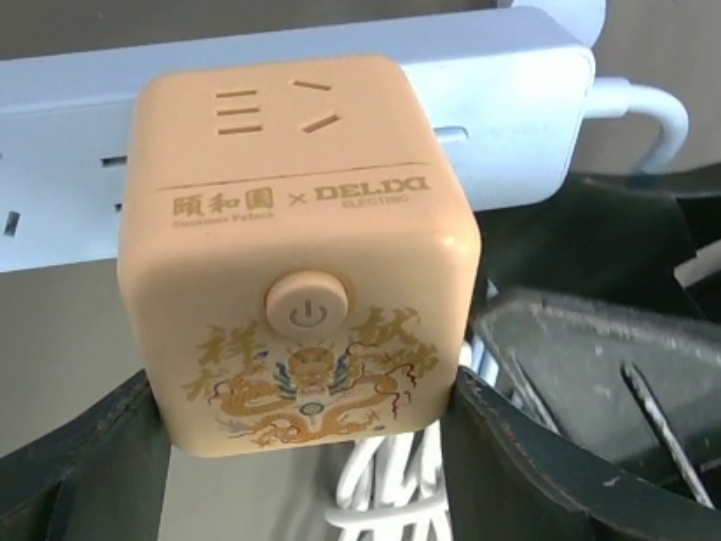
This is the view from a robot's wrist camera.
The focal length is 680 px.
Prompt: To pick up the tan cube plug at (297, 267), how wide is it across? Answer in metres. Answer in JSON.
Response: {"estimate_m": 0.059}

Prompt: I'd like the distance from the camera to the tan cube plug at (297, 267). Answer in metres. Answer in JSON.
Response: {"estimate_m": 0.109}

